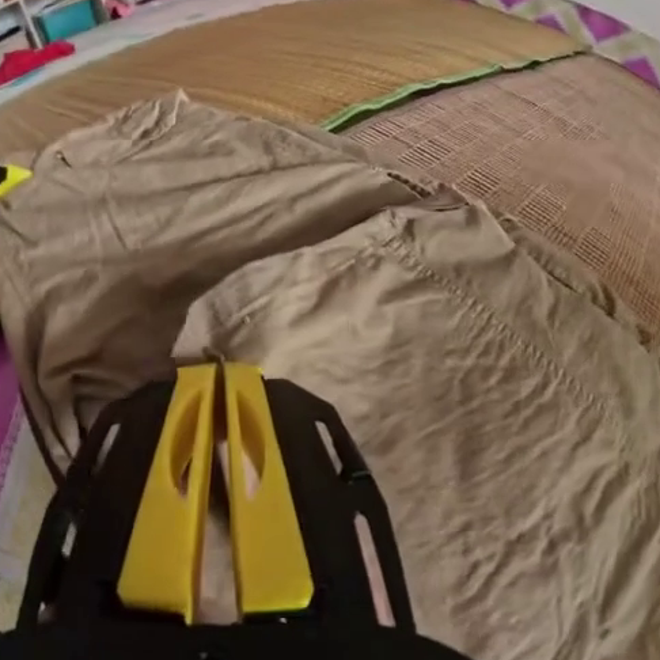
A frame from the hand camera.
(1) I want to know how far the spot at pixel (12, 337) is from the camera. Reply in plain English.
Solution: The spot at pixel (12, 337) has a depth from the camera of 31.0 cm.
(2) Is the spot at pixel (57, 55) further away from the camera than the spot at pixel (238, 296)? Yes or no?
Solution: yes
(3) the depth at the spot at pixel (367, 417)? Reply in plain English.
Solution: Looking through the camera, the spot at pixel (367, 417) is about 31.7 cm away.
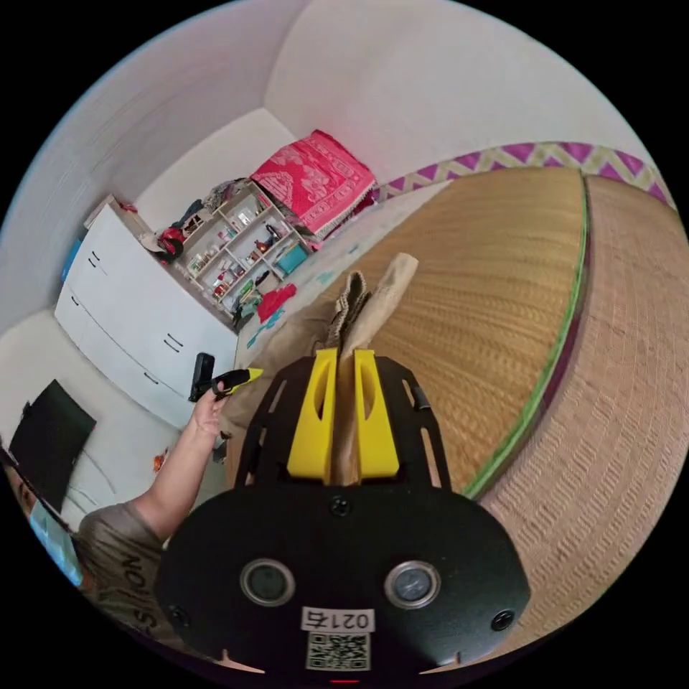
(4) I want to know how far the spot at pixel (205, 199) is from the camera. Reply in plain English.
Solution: The spot at pixel (205, 199) has a depth from the camera of 264.5 cm.
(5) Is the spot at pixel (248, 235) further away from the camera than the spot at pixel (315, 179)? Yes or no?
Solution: yes
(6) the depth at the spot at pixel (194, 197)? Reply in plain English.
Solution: Looking through the camera, the spot at pixel (194, 197) is about 262.3 cm away.
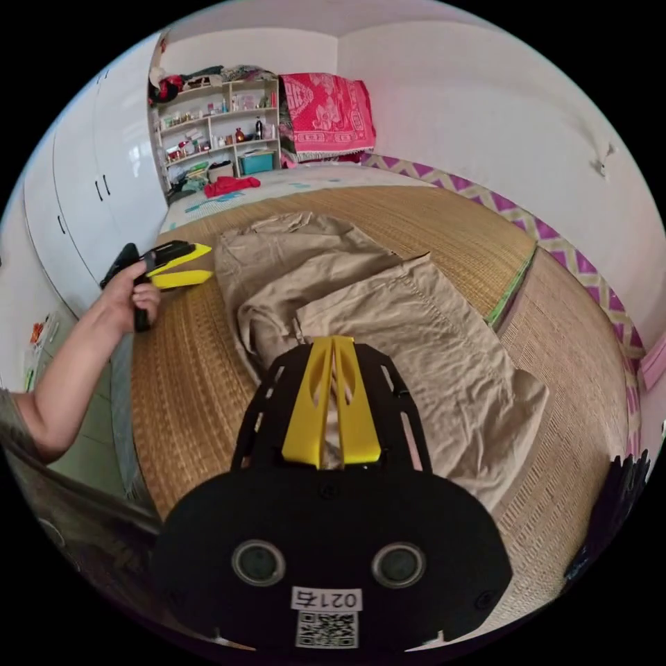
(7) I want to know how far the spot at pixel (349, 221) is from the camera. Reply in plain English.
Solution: The spot at pixel (349, 221) has a depth from the camera of 99.2 cm.
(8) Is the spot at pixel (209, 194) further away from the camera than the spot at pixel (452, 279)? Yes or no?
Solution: yes
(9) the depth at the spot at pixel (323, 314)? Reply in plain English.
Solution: Looking through the camera, the spot at pixel (323, 314) is about 48.8 cm away.
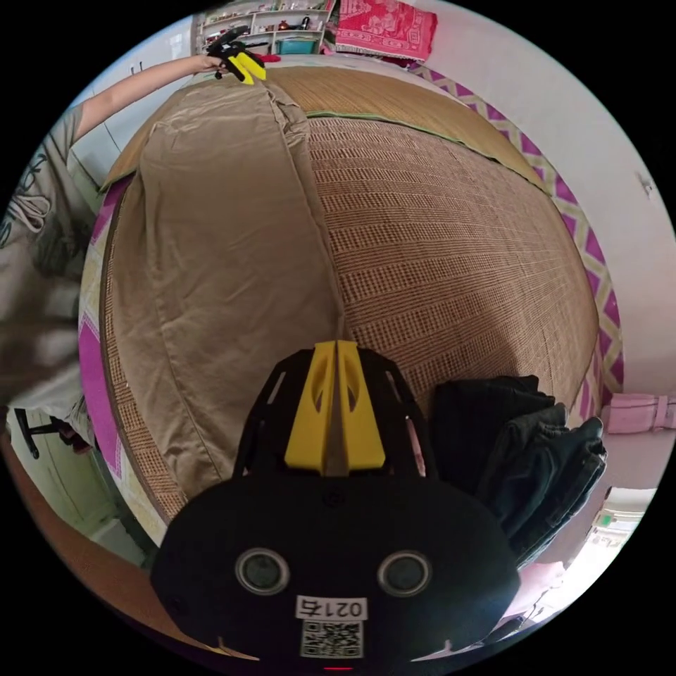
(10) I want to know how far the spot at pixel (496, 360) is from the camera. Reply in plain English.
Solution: The spot at pixel (496, 360) has a depth from the camera of 41.2 cm.
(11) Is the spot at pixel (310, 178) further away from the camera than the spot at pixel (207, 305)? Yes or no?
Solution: yes
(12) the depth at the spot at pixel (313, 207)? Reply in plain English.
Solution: Looking through the camera, the spot at pixel (313, 207) is about 35.2 cm away.
